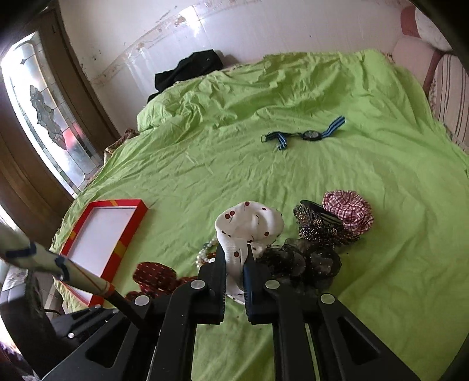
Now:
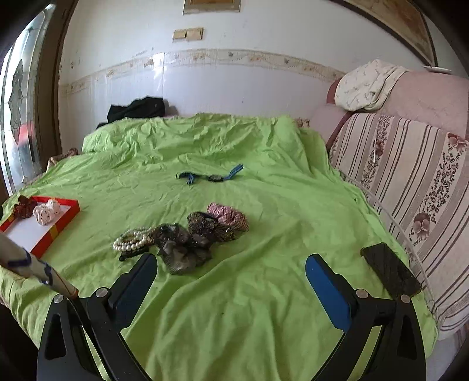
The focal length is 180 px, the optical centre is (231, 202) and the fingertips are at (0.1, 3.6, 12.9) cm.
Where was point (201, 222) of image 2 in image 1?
[316, 225]
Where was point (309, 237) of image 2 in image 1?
[435, 236]
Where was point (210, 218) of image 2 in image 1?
[331, 219]
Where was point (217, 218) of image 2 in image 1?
[340, 220]
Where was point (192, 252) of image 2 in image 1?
[310, 284]
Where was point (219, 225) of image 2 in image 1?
[342, 231]
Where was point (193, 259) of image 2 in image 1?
[312, 295]
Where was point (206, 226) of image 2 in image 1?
[324, 233]
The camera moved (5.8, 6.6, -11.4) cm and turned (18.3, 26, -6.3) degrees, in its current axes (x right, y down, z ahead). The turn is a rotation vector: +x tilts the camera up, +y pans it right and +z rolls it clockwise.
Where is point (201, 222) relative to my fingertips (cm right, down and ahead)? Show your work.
Same point in image 1: (316, 225)
Lens distortion: small
With the camera's turn undone = (316, 225) rotated by (-18.3, -26, 6.3) degrees = (226, 288)
Disparity in y = 288 − 222 = 66 px
Pixels from centre = 288 − 202 = 86 px
Depth = (focal length × move down − pixels from centre × move ahead) ÷ disparity = (180 × 6.6 − 86 × (-11.4)) ÷ 66 = (1188 − (-980.4)) ÷ 66 = 2168.4 ÷ 66 = 32.9 cm
Right of the camera ≈ -5.6 cm
Down from the camera ≈ 3.8 cm
Offset = (right, down, depth) − fingertips = (-5.6, 3.8, 32.9) − (0.1, 3.6, 12.9) = (-5.7, 0.2, 20.0) cm
Would the fingertips close on that exact spot? no
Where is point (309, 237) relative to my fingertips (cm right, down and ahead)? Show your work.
Same point in image 1: (435, 236)
Lens distortion: too large to triangulate
Depth ≈ 33.7 cm
Right of the camera ≈ 16.0 cm
Down from the camera ≈ 7.2 cm
Offset = (right, down, depth) − fingertips = (16.0, 7.2, 33.7) − (0.1, 3.6, 12.9) = (15.9, 3.6, 20.8) cm
Would the fingertips close on that exact spot? no
